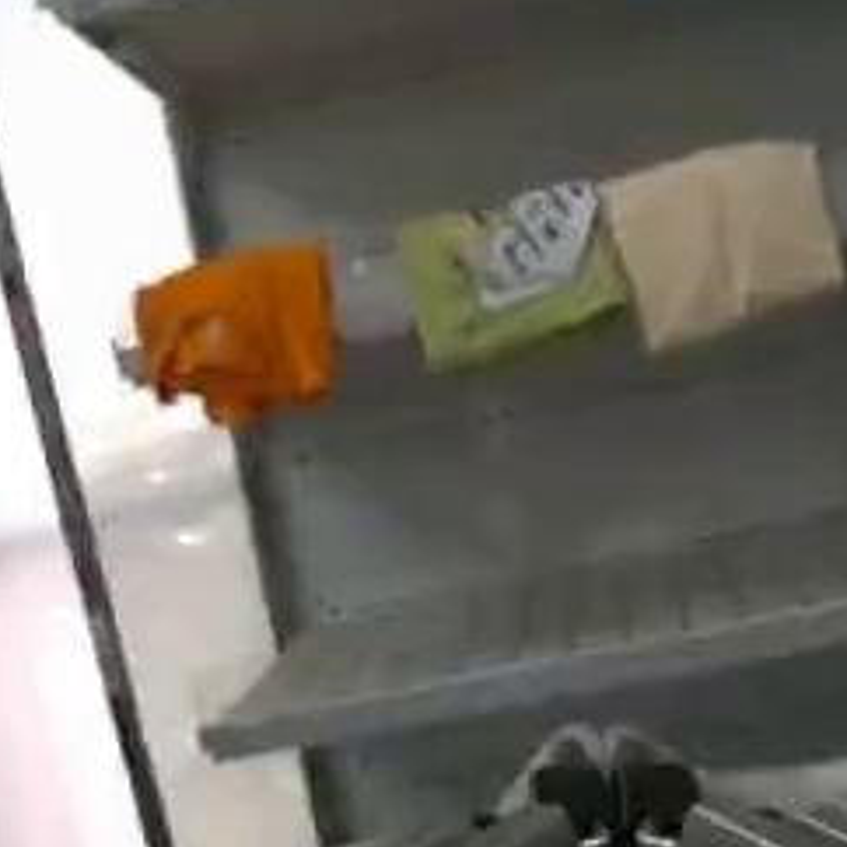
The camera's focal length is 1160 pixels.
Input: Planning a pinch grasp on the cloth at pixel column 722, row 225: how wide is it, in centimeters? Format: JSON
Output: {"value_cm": 18.4}
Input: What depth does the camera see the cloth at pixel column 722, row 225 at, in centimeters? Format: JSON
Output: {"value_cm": 103.5}
